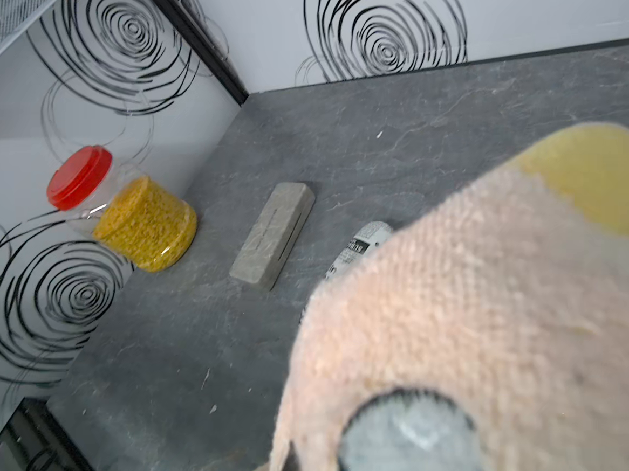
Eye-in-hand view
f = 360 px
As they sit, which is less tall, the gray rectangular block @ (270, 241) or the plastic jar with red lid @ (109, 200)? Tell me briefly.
It's the gray rectangular block.
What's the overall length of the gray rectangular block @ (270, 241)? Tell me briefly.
0.159 metres, roughly.
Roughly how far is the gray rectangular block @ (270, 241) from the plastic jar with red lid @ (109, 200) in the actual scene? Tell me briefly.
It's about 0.268 metres.
